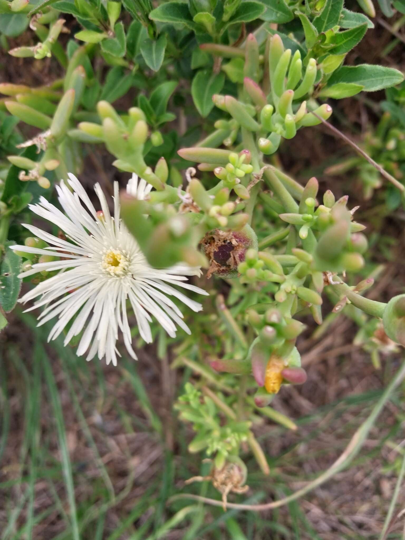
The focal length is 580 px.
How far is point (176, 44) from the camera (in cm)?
18.0
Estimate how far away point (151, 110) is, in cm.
18.0
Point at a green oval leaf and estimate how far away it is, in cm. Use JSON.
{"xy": [206, 90], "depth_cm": 17.8}
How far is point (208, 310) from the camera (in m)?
0.23
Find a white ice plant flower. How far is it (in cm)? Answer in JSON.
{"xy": [101, 275], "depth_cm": 16.5}
